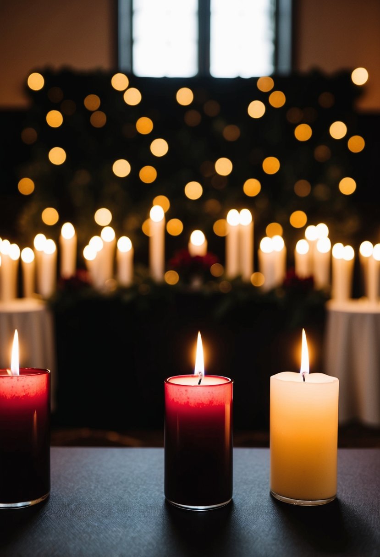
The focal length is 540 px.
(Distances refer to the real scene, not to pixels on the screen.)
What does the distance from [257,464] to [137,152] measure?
381 centimetres

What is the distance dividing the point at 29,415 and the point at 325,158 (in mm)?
3995

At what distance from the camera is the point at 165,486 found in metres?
0.51

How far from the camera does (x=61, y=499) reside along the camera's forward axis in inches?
20.2

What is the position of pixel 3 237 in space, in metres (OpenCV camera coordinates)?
(-1.45, -0.32, 4.17)

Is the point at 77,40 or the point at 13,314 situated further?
the point at 77,40

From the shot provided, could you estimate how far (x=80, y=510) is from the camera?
0.49m

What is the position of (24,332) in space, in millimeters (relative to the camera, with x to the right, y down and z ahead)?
(-831, 270, 2689)

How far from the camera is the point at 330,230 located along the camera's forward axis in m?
4.02

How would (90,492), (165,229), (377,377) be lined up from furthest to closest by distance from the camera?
(165,229) → (377,377) → (90,492)

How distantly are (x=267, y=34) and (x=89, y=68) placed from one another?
157 centimetres

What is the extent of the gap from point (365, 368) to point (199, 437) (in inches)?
86.6

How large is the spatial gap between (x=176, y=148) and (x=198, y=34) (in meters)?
1.20

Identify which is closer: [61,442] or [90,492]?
[90,492]

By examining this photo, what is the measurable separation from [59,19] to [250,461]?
466 centimetres

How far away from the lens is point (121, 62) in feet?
15.0

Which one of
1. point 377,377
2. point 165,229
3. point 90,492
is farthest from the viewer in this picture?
point 165,229

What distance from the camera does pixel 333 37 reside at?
445cm

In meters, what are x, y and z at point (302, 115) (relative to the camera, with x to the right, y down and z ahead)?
(0.88, -1.28, 4.20)

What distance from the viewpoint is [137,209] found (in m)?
4.05

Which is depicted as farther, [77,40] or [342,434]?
[77,40]

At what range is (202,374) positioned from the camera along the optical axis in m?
0.52

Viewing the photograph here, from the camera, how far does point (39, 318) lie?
9.02 feet
